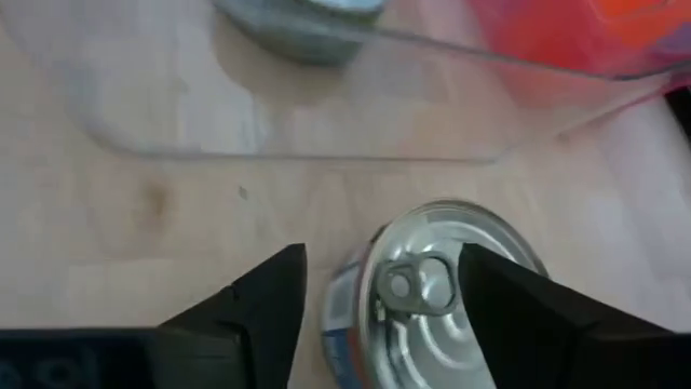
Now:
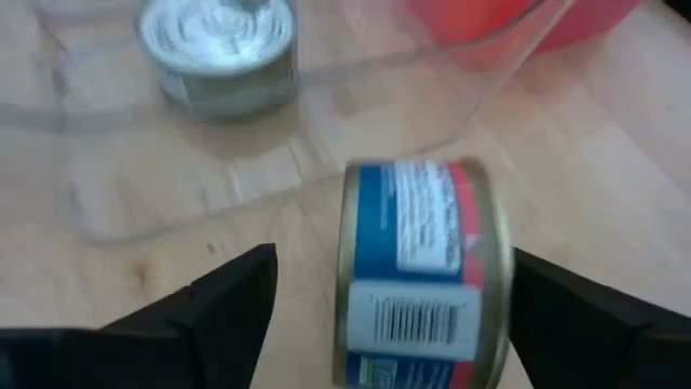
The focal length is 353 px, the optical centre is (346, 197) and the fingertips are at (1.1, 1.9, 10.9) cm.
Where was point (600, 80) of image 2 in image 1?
[609, 151]
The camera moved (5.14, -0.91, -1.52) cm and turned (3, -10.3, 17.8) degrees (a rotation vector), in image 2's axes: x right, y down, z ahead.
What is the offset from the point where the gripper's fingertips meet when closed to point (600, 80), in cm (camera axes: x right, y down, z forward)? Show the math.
Same point in image 1: (609, 151)
Lens distortion: small
With the camera's turn undone = (609, 151) rotated by (-3, 10.3, -17.8) degrees = (689, 63)
Shift in x = 689 - 600 = 89 px
Pixels from centre = 689 - 346 = 343 px
Depth = (focal length * move right - pixels from centre * move ahead) / shift = (353 * 5.14 - 343 * (-1.52)) / 89 = (1814.42 - (-521.36)) / 89 = 2335.78 / 89 = 26.2 cm
Right of the camera: about 19.1 cm
Down from the camera: about -8.8 cm
From the fingertips = (right, down, depth) - fingertips = (19.1, -8.8, 26.2) - (1.1, 1.9, 10.9) = (18.0, -10.7, 15.3) cm
Would the fingertips close on that exact spot? no
